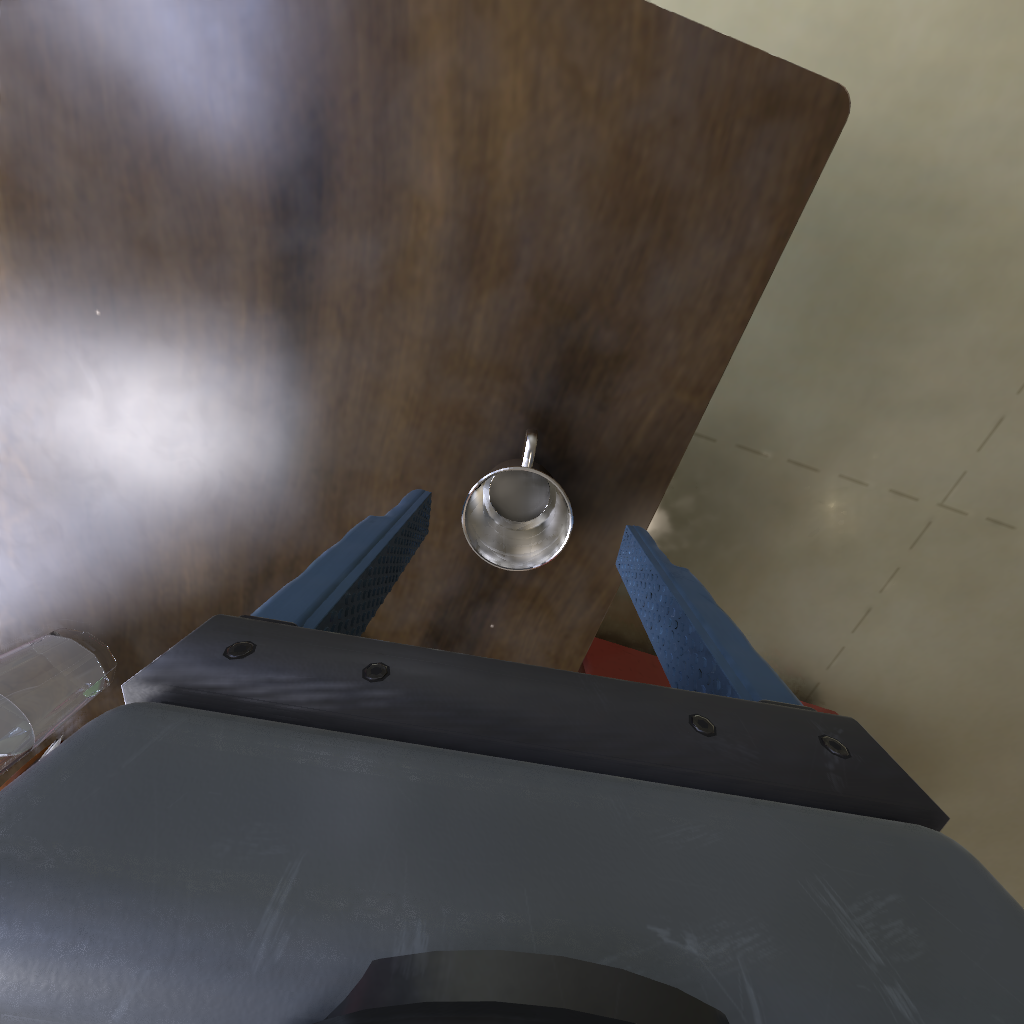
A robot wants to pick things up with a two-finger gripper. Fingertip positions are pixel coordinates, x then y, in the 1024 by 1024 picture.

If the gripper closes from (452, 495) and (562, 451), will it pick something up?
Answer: Yes

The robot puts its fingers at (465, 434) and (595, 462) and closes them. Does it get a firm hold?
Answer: No

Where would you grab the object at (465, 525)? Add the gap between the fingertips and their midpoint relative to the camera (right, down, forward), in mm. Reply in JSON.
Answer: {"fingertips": [[452, 497], [585, 509]], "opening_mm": 83, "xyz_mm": [4, -5, 242]}

